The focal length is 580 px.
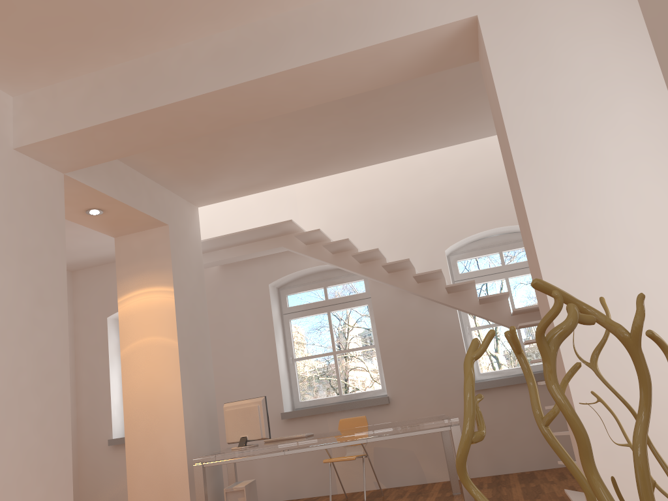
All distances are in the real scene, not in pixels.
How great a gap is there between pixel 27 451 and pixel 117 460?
437cm

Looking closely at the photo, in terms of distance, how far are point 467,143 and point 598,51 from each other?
4.20m

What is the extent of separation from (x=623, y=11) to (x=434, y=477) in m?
5.15

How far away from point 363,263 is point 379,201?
3.80 feet

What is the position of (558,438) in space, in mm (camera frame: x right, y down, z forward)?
(2430, 2033, 6272)

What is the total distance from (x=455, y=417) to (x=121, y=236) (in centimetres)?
376

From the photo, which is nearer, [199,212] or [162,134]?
[162,134]

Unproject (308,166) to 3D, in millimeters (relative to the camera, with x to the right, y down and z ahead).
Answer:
(-266, -871, 5962)

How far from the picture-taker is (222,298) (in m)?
7.65

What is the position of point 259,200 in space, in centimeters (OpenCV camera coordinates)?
(-100, -67, 782)

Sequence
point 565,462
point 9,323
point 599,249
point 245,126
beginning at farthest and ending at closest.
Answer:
point 245,126 → point 9,323 → point 599,249 → point 565,462

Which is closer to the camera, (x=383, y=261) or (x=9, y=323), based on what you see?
(x=9, y=323)

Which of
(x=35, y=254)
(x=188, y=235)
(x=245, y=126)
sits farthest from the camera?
(x=188, y=235)

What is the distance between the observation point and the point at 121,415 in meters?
7.90

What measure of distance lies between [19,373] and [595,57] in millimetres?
3833

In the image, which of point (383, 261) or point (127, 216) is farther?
point (383, 261)

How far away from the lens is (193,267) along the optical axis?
6.21 m

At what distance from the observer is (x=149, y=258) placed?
584cm

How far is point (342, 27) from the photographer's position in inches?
138

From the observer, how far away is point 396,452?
6.67 meters

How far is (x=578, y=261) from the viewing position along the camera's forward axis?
9.39 feet

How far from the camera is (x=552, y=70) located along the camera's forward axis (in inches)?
122

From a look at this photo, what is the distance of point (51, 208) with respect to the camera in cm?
421
